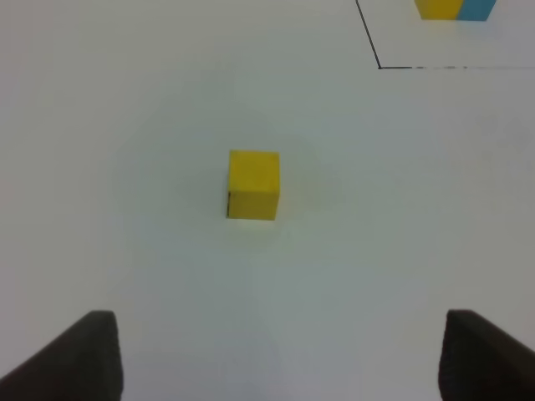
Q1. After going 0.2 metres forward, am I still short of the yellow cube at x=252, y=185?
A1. Yes

